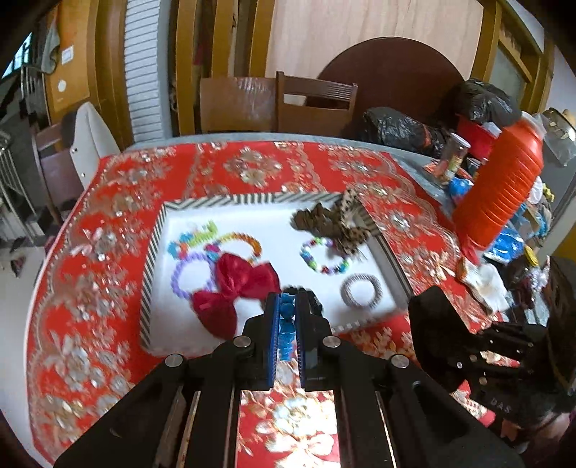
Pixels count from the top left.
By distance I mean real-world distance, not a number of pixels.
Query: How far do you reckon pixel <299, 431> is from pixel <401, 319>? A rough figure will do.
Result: 20 centimeters
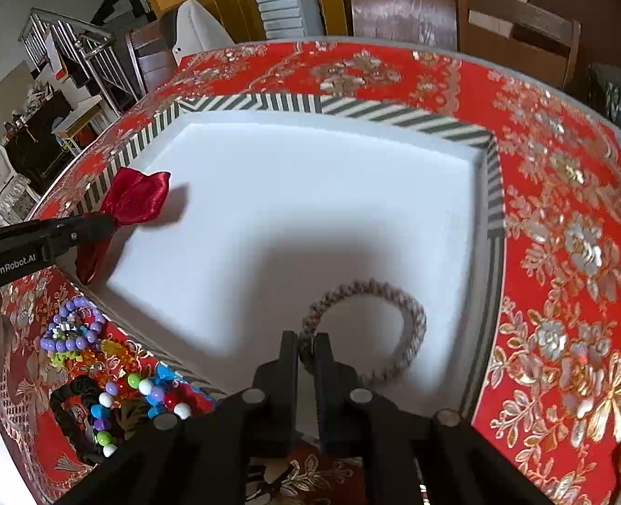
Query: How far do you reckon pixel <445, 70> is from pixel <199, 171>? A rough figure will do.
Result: 36 centimeters
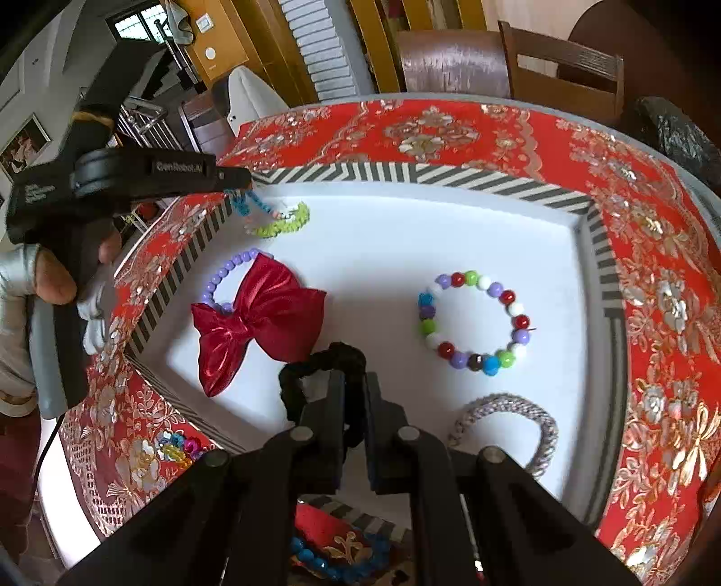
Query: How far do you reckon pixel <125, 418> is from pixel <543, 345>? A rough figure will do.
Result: 34 centimeters
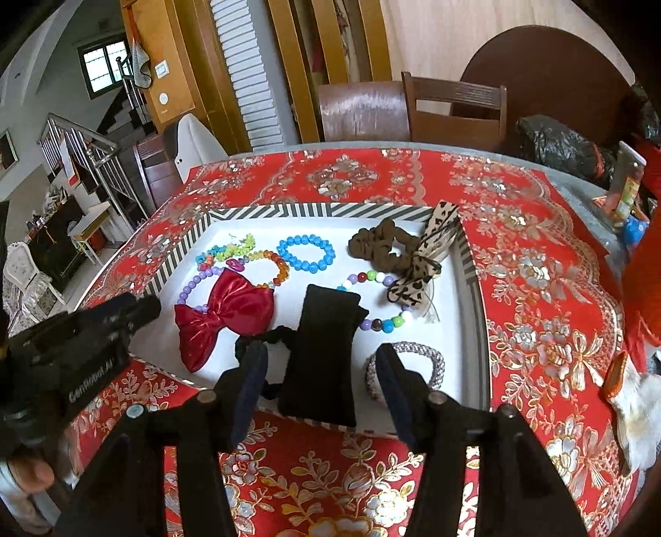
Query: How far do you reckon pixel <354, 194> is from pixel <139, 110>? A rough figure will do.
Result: 394 centimeters
